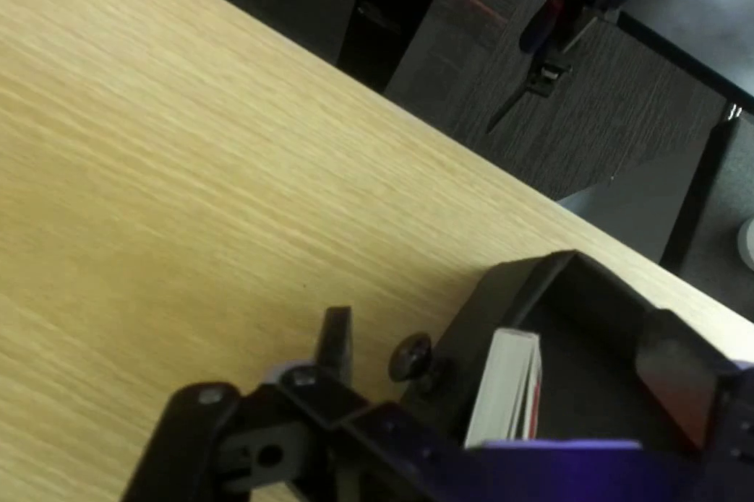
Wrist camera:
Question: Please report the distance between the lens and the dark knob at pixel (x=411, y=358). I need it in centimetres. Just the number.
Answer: 21.1

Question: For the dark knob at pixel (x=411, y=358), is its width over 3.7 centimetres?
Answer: No

